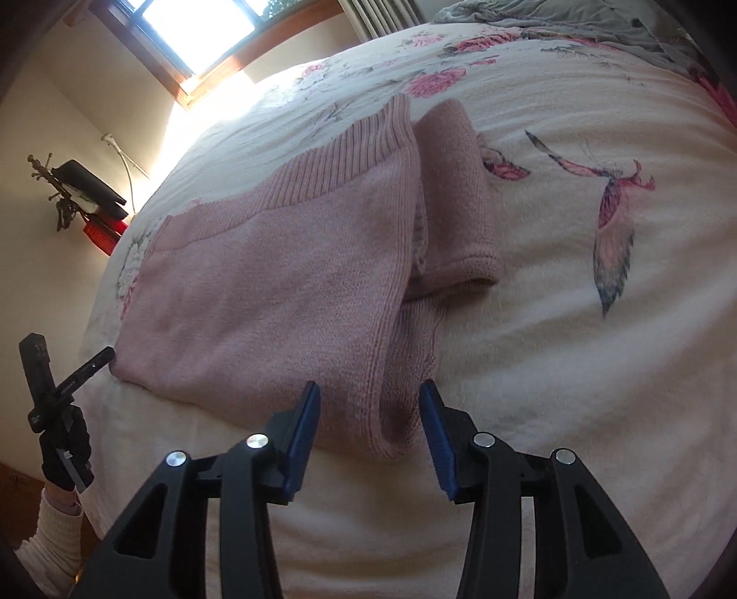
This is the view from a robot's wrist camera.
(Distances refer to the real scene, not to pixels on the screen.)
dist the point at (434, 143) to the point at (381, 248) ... 3.5 in
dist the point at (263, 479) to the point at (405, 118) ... 9.4 in
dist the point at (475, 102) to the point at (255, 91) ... 39.1 in
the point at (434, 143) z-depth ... 6.6 in
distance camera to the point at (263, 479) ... 2.6 in
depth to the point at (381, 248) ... 6.4 in
